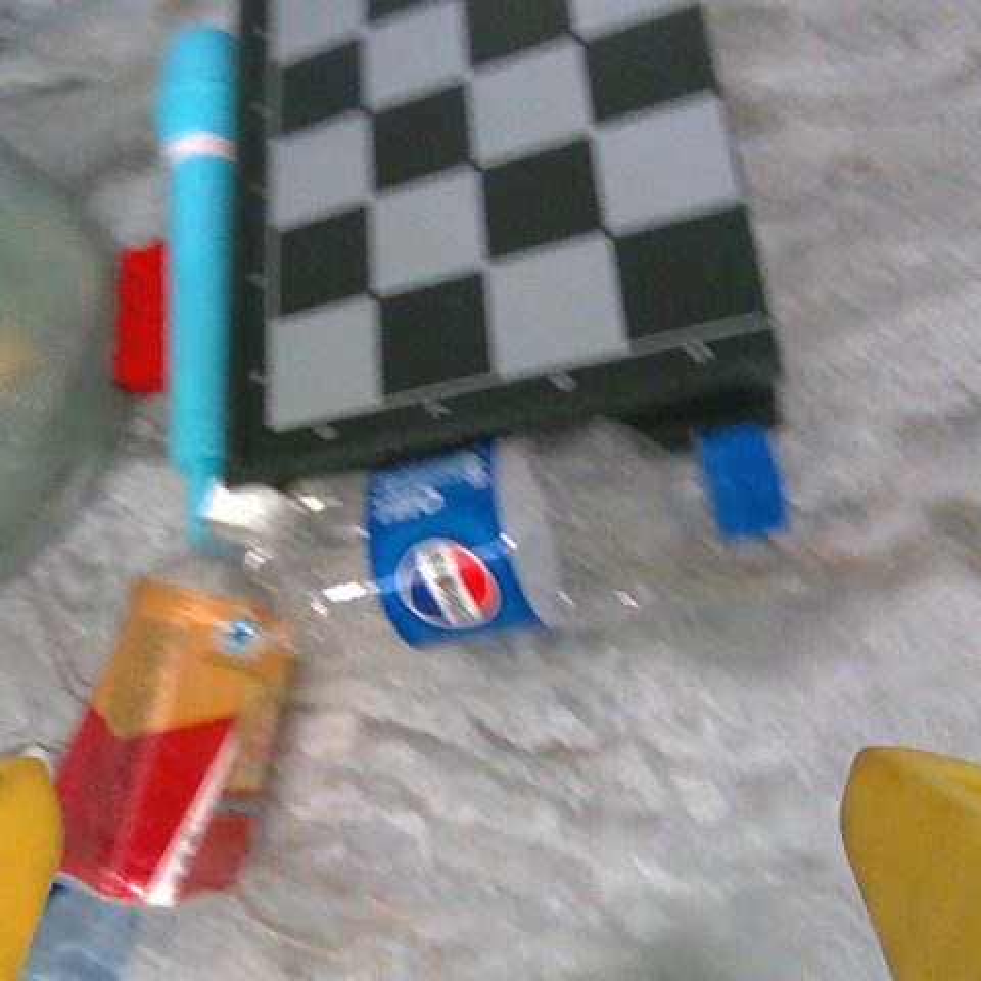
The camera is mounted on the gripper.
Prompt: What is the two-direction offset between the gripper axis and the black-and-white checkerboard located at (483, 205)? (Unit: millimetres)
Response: right: 13 mm / up: 45 mm

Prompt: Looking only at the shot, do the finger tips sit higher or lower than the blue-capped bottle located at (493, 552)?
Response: lower

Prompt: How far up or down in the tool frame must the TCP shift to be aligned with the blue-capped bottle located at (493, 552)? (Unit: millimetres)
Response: down: 34 mm

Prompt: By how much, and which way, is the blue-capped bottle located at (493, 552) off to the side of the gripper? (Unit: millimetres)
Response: right: 13 mm

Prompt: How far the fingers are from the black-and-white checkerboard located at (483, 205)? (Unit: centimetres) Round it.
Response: roughly 22 cm

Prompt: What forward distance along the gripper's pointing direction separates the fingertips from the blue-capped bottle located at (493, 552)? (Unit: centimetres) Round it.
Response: roughly 12 cm

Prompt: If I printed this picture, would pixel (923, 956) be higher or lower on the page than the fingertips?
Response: lower

